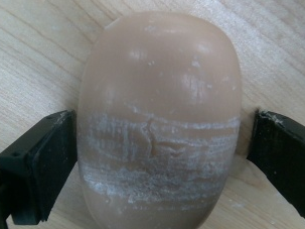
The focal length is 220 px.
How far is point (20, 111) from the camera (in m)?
0.09
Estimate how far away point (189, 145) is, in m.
0.07
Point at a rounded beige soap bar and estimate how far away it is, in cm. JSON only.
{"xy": [160, 120], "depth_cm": 6.5}
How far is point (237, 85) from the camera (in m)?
0.07
